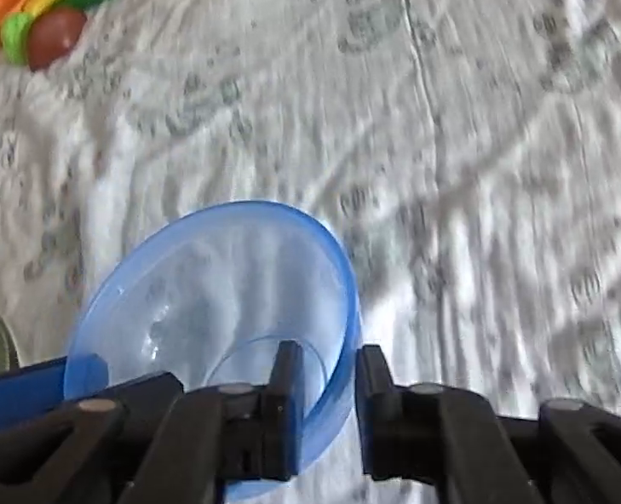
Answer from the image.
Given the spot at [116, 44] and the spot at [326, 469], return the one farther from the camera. The spot at [116, 44]
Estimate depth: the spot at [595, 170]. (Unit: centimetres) Approx. 22.9 centimeters
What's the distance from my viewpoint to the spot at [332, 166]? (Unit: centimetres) Approx. 28.0 centimeters
